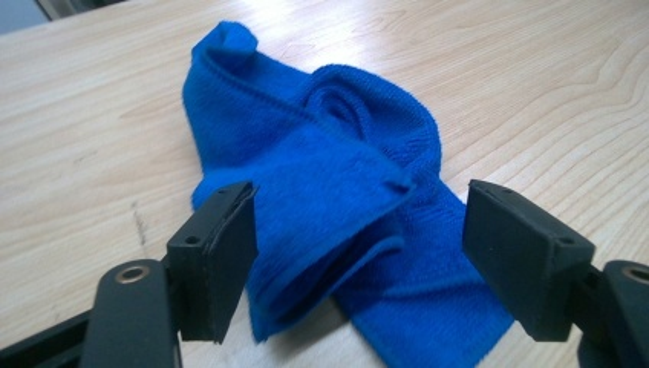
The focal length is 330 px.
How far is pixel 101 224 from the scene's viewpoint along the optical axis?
0.178 m

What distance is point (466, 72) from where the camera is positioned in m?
0.246

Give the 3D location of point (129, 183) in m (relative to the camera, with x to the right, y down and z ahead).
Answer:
(-0.115, -0.001, 0.194)

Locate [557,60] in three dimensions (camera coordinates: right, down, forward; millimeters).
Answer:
(178, -94, 252)

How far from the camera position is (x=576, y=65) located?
0.814 feet

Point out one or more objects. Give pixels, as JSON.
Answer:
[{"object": "blue cloth", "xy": [337, 190]}]

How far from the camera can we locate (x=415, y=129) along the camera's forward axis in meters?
0.159

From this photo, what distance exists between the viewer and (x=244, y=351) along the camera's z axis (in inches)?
5.44

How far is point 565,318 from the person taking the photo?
0.232 feet

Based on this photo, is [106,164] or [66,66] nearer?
[106,164]

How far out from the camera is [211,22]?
30.4 cm

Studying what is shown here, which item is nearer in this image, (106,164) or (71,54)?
(106,164)

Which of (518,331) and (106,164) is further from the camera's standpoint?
(106,164)

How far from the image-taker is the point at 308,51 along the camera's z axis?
0.271 m

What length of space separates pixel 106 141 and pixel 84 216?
5.8 centimetres

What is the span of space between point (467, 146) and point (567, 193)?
0.058 m

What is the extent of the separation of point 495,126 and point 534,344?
5.12 inches

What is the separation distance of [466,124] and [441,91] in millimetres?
36
